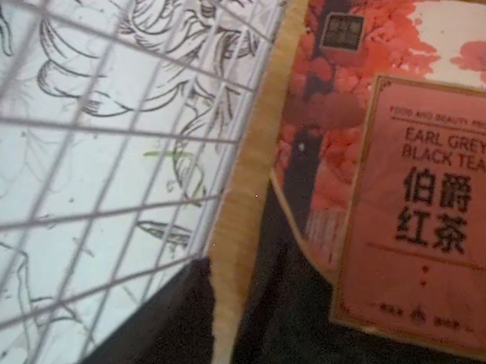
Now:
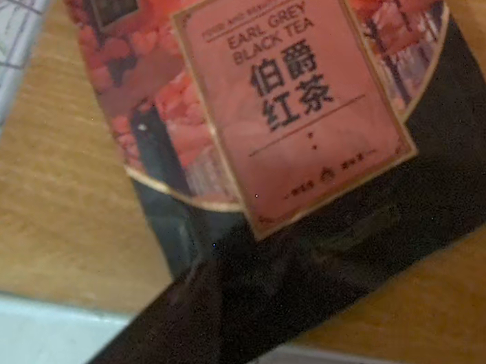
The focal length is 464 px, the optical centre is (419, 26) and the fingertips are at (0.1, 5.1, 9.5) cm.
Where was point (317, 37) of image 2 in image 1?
[481, 184]
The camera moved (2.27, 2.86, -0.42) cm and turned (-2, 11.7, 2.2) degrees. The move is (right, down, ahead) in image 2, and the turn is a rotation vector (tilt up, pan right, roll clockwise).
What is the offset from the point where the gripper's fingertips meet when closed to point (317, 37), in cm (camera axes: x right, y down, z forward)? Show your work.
In image 1: (481, 184)
Lens distortion: small
Without the rotation = (481, 184) rotated by (2, -11.7, -2.2) degrees = (391, 164)
Parallax in y = 164 − 37 = 127 px
Pixels from centre = 164 − 26 = 138 px
Depth = (focal length × move down − pixels from centre × move ahead) ÷ parallax = (464 × 2.86 − 138 × (-0.42)) ÷ 127 = (1327.04 − (-57.96)) ÷ 127 = 1385 ÷ 127 = 10.9 cm
Right of the camera = (x − centre x) × depth ÷ focal length = (317 − 419) × 10.9 ÷ 464 = -2.4 cm
Down from the camera = (y − centre y) × depth ÷ focal length = (37 − 26) × 10.9 ÷ 464 = 0.3 cm
Offset = (right, down, depth) − fingertips = (-2.4, 0.3, 10.9) − (0.1, 5.1, 9.5) = (-2.5, -4.8, 1.4) cm
Between the fingers? no
